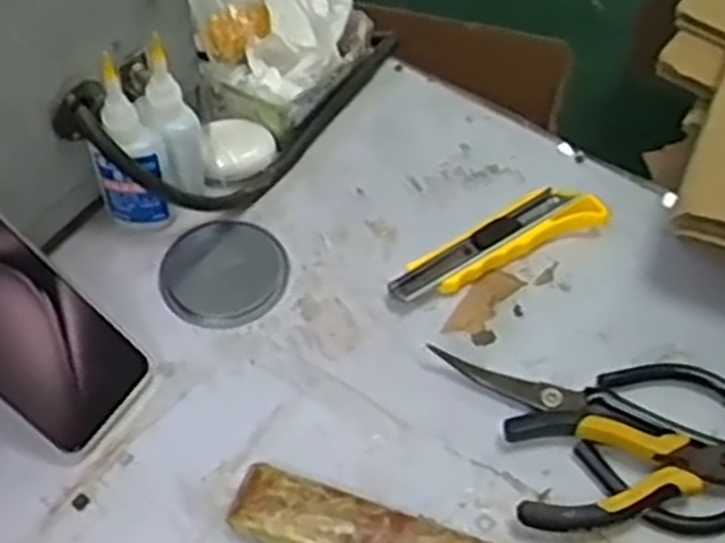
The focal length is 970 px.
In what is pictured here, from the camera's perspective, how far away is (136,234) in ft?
2.148

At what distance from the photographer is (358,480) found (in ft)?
1.799

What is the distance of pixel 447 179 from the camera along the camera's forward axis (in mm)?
689

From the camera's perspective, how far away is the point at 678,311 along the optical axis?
61.9cm

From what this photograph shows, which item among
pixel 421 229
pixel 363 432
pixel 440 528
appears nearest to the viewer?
pixel 440 528

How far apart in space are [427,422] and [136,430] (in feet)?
0.562

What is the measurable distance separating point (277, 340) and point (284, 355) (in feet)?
0.039

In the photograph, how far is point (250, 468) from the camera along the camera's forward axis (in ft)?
1.770

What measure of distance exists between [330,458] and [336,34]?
12.49 inches

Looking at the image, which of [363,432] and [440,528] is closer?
[440,528]

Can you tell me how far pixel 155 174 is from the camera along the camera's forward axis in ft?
2.008

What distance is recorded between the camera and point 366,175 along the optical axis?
68.7 centimetres

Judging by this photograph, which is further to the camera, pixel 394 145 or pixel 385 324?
pixel 394 145

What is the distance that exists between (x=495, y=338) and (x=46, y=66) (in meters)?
0.312

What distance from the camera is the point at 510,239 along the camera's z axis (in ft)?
2.053

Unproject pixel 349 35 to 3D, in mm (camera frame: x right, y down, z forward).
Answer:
(-10, -175, 716)

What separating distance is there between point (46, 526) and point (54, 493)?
18 mm

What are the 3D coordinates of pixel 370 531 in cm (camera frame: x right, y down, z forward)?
(0.4, 13.8, 51.3)

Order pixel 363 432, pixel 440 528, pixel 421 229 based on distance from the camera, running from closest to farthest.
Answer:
1. pixel 440 528
2. pixel 363 432
3. pixel 421 229

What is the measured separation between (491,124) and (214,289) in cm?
24.1

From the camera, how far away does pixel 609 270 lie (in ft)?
2.091

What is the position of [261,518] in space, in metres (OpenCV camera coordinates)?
(-0.054, 0.132, 0.516)

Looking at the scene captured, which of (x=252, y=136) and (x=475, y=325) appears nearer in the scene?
(x=475, y=325)
